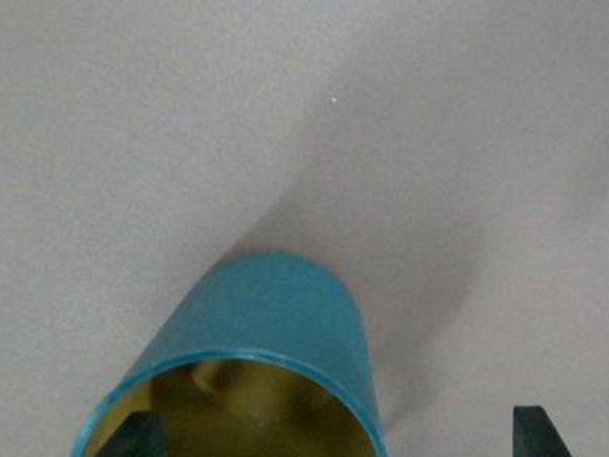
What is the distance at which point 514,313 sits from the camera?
240 millimetres

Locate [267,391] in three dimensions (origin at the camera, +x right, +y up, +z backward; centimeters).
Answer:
(-1.4, -6.6, -24.7)

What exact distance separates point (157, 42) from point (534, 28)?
0.141 metres

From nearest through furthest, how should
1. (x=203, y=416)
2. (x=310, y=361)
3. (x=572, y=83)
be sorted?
(x=310, y=361) → (x=572, y=83) → (x=203, y=416)

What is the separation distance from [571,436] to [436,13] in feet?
0.621

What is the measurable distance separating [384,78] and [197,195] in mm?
85

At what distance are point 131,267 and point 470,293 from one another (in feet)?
0.446

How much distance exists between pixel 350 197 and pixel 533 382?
11.3 centimetres

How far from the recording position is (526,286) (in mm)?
237

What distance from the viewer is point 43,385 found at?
25.7 centimetres

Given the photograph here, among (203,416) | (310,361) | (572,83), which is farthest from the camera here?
(203,416)

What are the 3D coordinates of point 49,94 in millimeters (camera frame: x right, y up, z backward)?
(-93, 50, -229)

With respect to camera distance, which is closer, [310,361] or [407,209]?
[310,361]

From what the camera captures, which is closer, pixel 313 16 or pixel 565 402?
pixel 313 16

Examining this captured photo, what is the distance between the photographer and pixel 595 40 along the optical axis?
212 millimetres

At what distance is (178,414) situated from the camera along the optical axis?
23.1 cm

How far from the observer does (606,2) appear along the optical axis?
0.209 m

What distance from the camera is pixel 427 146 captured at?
22.6 cm

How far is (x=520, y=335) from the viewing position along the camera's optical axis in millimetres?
242

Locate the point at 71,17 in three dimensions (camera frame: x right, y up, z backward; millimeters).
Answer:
(-84, 77, -222)

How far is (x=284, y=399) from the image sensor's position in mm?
247

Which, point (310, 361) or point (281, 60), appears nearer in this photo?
point (310, 361)

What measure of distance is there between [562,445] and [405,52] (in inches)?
5.85
